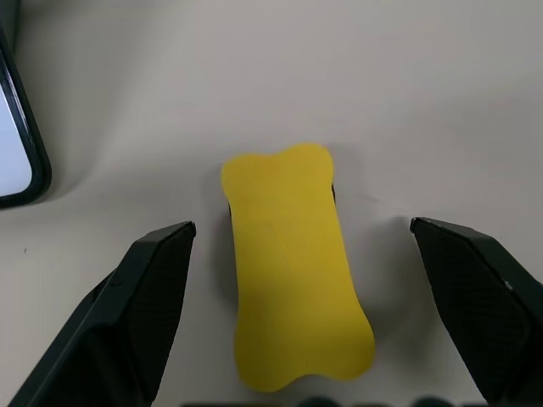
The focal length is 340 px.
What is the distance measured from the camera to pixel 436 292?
90 millimetres

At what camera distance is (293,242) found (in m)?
0.10

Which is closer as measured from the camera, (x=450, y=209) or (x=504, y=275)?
(x=504, y=275)

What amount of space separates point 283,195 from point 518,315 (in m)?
0.07

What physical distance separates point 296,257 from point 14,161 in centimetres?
11.4

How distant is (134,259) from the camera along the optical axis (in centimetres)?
7.2

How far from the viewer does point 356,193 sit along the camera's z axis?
0.12 meters

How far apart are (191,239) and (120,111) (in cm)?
7.6

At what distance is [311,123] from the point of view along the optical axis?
13.5cm

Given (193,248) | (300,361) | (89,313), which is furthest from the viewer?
(193,248)

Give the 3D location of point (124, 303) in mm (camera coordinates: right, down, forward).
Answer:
(-26, 19, 62)

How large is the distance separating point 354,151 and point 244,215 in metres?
0.05

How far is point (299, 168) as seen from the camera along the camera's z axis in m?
0.11

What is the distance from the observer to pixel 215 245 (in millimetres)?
122

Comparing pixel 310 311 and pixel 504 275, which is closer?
pixel 504 275

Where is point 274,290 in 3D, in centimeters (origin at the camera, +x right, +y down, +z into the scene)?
(0.2, 2.5, 9.7)

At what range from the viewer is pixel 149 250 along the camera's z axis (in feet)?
0.24

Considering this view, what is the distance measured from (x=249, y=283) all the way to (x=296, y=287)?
0.046ft

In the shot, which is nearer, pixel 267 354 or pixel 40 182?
pixel 267 354

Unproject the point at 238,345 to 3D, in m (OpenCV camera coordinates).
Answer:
(-0.008, 0.040, 0.093)

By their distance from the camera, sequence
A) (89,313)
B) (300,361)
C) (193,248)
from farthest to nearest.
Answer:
1. (193,248)
2. (300,361)
3. (89,313)

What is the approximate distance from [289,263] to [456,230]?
1.79 inches

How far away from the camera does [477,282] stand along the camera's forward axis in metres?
0.07
